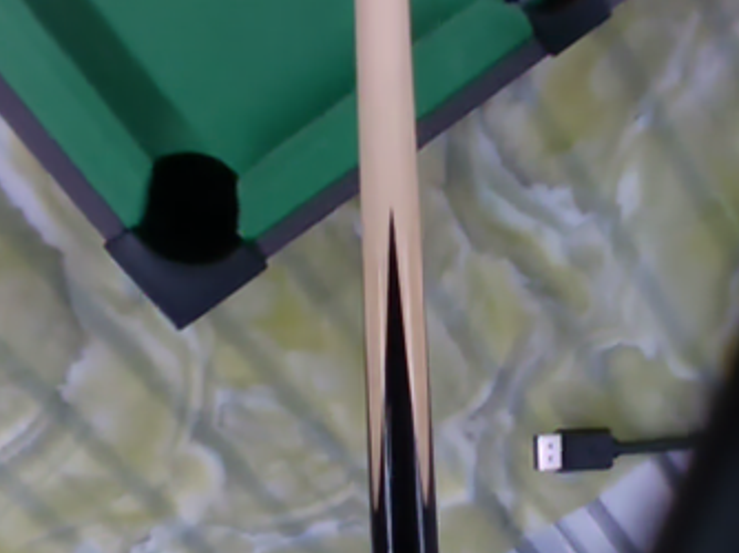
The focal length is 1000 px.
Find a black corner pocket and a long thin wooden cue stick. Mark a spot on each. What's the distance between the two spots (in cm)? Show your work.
Black corner pocket: at (186, 231), depth ~ 34.1 cm
Long thin wooden cue stick: at (397, 352), depth ~ 16.6 cm
Offset across the image ~ 8.7 cm
Depth offset = 34.1 - 16.6 = 17.5 cm
Distance = sqrt(offset across the image**2 + depth offset**2) = sqrt(8.7**2 + 17.5**2) = 19.5 cm
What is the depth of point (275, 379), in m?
0.44
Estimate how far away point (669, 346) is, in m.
0.46
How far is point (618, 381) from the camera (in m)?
0.47
